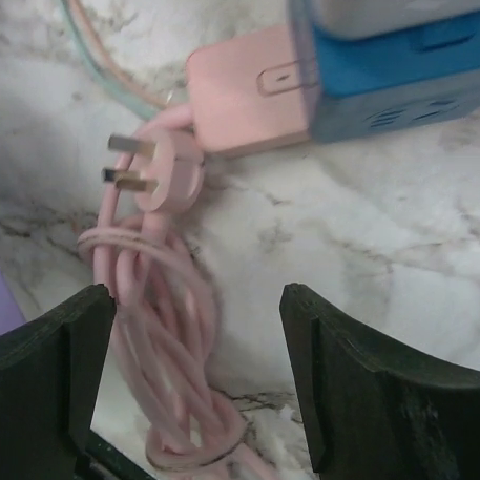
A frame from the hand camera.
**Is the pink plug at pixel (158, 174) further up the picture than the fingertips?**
yes

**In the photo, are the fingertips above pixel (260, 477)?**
yes

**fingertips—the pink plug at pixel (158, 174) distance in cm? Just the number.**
5.3

